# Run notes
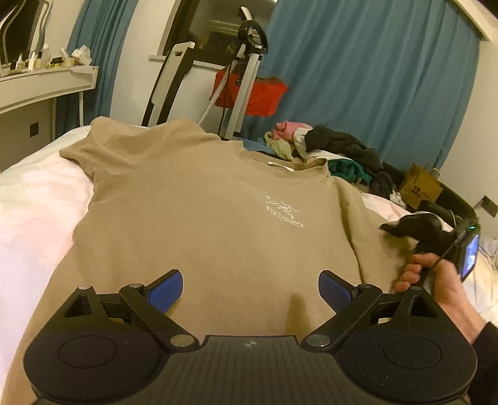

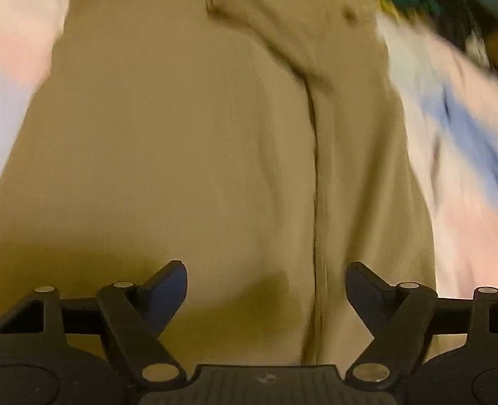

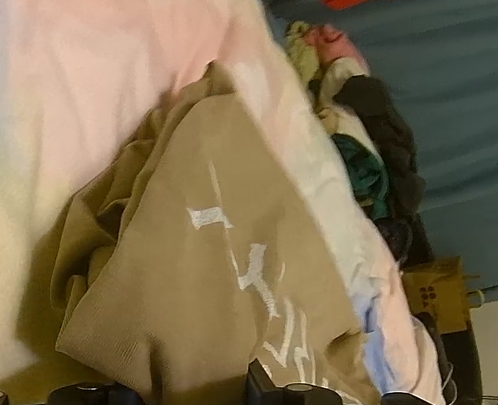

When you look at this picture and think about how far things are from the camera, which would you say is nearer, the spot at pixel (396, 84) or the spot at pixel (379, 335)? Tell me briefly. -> Should be the spot at pixel (379, 335).
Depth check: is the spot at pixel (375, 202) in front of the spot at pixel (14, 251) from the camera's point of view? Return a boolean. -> False
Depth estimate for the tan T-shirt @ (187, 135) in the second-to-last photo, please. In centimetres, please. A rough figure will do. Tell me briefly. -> I'd estimate 29 cm.
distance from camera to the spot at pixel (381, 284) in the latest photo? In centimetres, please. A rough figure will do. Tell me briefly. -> It's about 62 cm away.
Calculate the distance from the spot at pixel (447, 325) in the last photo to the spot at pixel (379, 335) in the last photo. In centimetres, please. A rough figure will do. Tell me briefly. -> ~135 cm
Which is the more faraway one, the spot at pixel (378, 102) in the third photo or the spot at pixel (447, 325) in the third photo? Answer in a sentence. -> The spot at pixel (447, 325) in the third photo is more distant.
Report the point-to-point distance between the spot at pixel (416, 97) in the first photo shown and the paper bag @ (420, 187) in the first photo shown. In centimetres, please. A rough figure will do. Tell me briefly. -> Just about 69 cm.
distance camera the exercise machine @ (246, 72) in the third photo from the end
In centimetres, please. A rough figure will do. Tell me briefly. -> Its depth is about 80 cm.
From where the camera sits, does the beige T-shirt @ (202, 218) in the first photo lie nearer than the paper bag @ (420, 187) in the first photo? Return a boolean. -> True
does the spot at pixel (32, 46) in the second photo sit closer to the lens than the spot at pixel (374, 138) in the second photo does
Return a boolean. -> True
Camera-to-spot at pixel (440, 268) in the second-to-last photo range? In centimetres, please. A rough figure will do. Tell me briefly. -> Looks like 35 cm.
